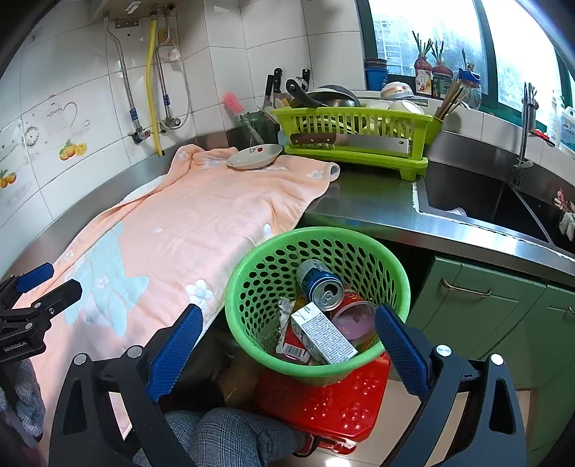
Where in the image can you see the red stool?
(334, 406)
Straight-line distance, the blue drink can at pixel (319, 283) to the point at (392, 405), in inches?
approximately 28.8 in
